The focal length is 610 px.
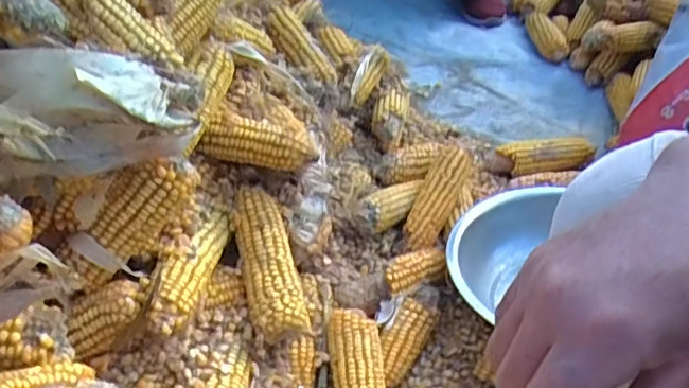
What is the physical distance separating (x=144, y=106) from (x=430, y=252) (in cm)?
41.4

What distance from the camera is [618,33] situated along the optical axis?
1141 millimetres

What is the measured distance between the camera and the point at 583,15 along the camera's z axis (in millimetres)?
1288

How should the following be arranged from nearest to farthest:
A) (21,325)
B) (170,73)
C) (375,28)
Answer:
1. (21,325)
2. (170,73)
3. (375,28)

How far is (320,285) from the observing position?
700mm

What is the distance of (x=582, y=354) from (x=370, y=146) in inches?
28.20

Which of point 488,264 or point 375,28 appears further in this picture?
point 375,28

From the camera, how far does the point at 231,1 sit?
2.434ft

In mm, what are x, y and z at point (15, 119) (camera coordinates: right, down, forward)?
(-199, -45, 366)

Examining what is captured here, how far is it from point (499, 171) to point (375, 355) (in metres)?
0.442

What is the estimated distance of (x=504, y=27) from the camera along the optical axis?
4.632 ft

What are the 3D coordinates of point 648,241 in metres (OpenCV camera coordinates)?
(0.112, 0.017, 0.224)

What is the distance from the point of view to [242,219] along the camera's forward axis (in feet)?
2.008

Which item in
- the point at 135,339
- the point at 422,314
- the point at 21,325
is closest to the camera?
the point at 21,325

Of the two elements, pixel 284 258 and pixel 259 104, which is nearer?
pixel 284 258

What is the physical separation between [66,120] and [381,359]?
0.369 m

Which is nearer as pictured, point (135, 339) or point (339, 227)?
point (135, 339)

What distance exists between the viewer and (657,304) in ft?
0.682

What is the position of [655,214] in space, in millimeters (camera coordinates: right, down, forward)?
(120, 8, 233)

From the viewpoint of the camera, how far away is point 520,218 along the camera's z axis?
790 mm

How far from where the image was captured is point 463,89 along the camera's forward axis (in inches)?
46.62

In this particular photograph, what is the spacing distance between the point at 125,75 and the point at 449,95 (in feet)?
2.720

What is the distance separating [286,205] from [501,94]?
2.229ft
